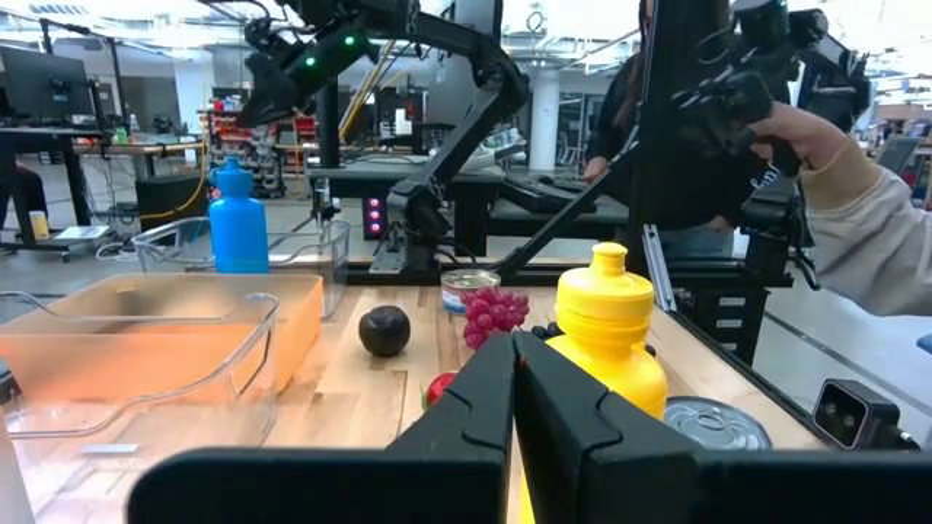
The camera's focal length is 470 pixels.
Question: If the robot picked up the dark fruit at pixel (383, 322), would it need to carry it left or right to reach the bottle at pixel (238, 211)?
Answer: left

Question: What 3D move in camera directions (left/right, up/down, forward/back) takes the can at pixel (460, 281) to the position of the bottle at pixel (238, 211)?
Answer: left 30.9cm, up 9.7cm, back 2.0cm

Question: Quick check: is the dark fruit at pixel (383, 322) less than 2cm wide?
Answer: nope

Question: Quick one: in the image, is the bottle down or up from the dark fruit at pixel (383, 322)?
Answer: up

